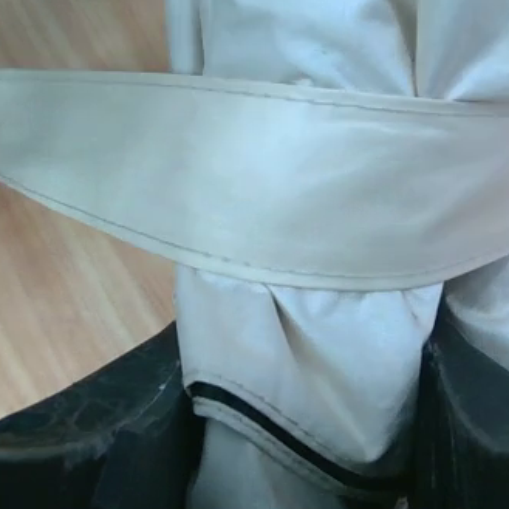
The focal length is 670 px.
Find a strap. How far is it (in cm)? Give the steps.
Pixel: (286, 184)
Edge pixels: (248, 278), (261, 84)
Apparent size = sqrt((261 - 248)^2 + (278 - 84)^2) = 194 px
Physical size ≈ 2.9 cm
Depth = focal length * physical size / apparent size = 670 * 2.9 / 194 = 10.0 cm
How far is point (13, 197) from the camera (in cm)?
18.1
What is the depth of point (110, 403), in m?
0.082
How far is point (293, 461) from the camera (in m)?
0.096
